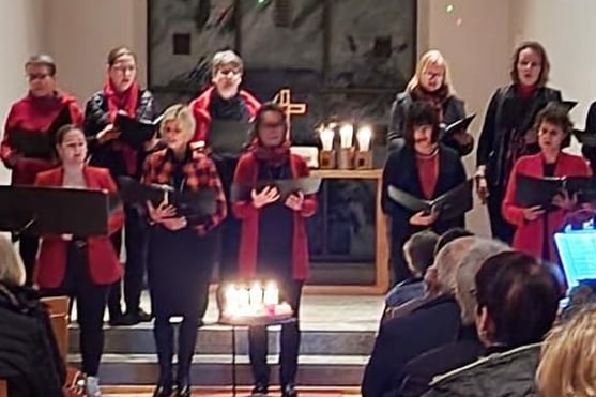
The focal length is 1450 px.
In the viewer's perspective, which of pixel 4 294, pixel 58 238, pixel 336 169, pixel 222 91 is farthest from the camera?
pixel 336 169

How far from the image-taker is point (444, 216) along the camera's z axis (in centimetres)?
675

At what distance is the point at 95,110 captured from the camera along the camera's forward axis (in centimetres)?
761

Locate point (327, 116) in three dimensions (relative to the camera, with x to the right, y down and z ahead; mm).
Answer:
(212, -584, 10286)

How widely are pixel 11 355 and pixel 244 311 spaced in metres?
2.43

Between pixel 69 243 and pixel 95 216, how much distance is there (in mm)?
809

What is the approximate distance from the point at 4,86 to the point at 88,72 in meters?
1.34

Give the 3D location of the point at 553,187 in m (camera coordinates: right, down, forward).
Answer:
(1.14, -0.05, 6.44)

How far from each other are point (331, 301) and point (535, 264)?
587 cm

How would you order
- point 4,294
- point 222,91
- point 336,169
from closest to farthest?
point 4,294, point 222,91, point 336,169

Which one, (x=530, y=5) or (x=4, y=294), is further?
(x=530, y=5)

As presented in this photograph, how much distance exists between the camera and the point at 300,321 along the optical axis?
26.2 ft

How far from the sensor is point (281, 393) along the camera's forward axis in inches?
276

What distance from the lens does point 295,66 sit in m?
10.3

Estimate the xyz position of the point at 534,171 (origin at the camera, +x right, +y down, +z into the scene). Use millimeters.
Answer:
(1094, -124, 6699)

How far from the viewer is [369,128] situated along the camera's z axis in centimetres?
964

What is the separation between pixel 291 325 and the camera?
22.6 ft

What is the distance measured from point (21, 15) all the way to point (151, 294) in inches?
113

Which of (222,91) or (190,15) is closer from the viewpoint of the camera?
(222,91)

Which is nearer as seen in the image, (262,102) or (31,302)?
(31,302)

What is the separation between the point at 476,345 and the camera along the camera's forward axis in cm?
364

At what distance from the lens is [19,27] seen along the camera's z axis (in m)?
9.03

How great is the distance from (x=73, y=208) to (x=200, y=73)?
4559mm
